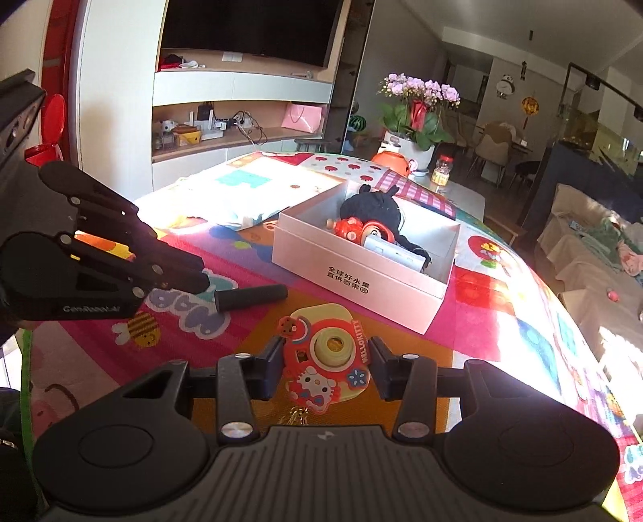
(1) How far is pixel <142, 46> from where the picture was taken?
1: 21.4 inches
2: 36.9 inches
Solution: 2: 36.9 inches
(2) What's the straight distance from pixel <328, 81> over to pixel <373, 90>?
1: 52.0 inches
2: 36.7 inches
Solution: 1: 52.0 inches
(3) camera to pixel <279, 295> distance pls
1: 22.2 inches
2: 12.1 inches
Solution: 2: 12.1 inches
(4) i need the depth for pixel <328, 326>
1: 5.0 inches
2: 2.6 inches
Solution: 1: 5.0 inches
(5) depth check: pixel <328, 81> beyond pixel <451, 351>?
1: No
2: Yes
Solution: 2: Yes
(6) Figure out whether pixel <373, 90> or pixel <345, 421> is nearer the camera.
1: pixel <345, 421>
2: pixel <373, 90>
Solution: 1: pixel <345, 421>
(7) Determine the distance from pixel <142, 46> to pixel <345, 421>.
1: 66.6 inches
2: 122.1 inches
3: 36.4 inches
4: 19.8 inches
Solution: 1: 66.6 inches
